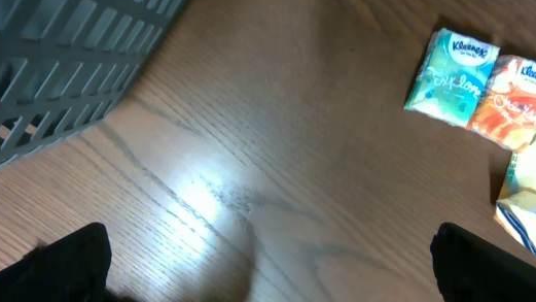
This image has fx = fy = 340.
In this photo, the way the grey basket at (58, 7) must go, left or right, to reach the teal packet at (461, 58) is right.
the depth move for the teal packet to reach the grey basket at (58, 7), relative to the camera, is closer
